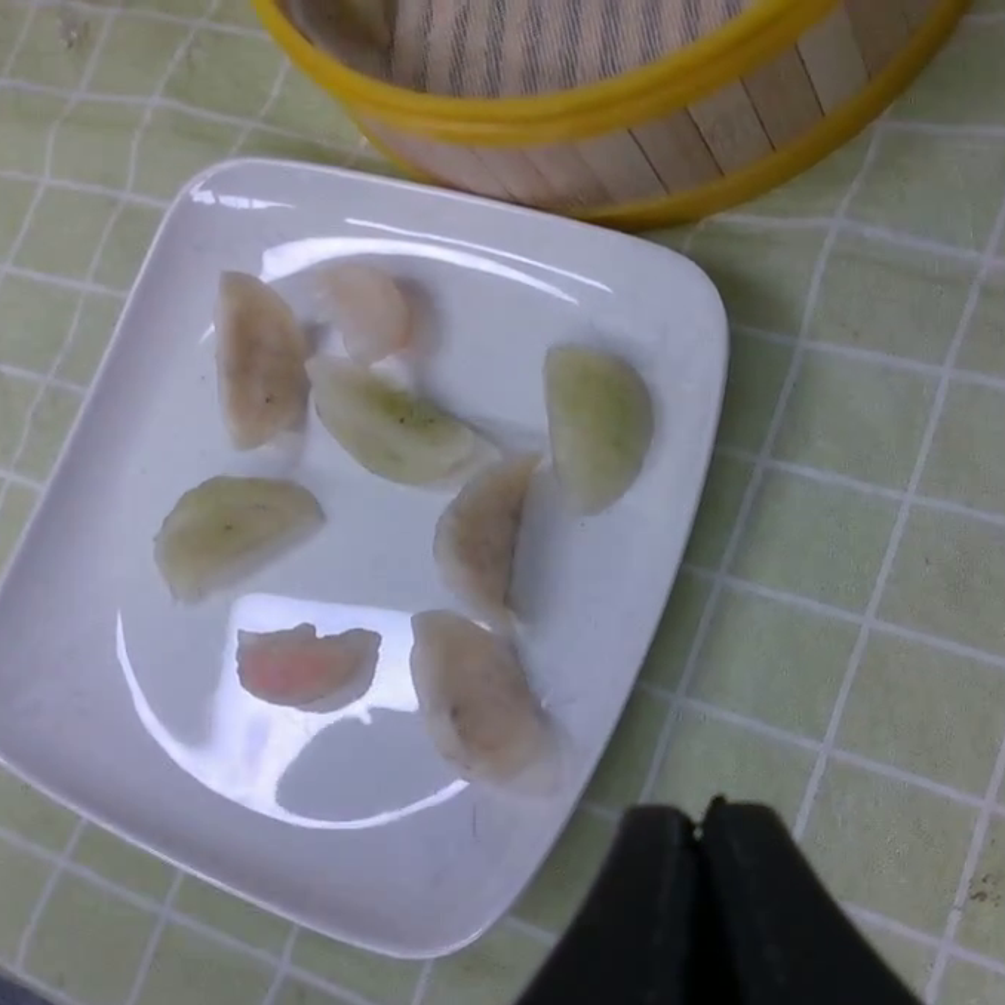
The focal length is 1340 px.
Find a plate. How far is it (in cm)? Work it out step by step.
Pixel: (209, 722)
Edge pixels: (208, 879), (508, 204)
Size in pixels = sqrt((508 - 208)^2 + (879 - 204)^2) = 739 px
Actual size ≈ 24.4 cm
Depth = focal length * actual size / size in pixels = 1340 * 24.4 / 739 = 44.2 cm
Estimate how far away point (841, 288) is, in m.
0.426
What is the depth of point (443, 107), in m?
0.413
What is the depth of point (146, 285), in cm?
50.0
